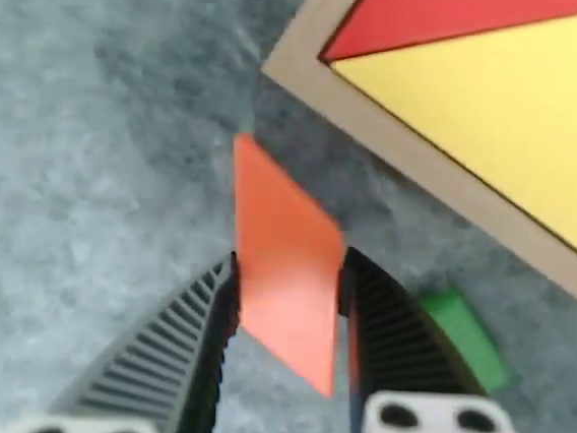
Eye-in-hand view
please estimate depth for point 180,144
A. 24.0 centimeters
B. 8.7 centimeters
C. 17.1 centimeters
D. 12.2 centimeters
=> D
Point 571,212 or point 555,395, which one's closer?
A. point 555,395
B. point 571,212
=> B
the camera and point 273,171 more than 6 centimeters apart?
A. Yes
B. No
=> A
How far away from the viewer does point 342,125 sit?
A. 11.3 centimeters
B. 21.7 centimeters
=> A
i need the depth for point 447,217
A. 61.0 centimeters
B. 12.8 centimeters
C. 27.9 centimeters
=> B
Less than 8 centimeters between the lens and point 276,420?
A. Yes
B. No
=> B
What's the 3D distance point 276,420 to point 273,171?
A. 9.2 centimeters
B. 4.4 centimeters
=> A
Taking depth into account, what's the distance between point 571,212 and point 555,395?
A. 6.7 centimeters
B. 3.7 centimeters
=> A
